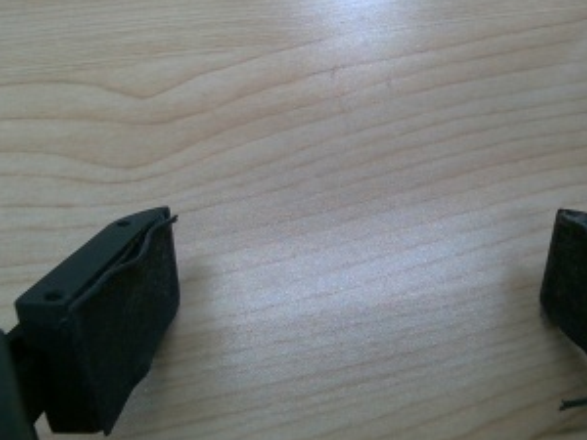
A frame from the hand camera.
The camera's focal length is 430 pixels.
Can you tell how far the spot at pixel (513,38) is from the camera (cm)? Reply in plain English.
In camera coordinates, the spot at pixel (513,38) has a depth of 14.6 centimetres.
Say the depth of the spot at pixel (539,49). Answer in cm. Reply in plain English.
The depth of the spot at pixel (539,49) is 14.3 centimetres.
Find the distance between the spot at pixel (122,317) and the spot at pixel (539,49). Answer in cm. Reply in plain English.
distance from the spot at pixel (122,317) to the spot at pixel (539,49) is roughly 15.4 centimetres
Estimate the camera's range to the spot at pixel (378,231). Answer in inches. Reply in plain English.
The camera is separated from the spot at pixel (378,231) by 4.6 inches.
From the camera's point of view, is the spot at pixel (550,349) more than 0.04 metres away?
yes
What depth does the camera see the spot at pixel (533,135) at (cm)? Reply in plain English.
The depth of the spot at pixel (533,135) is 12.7 centimetres.
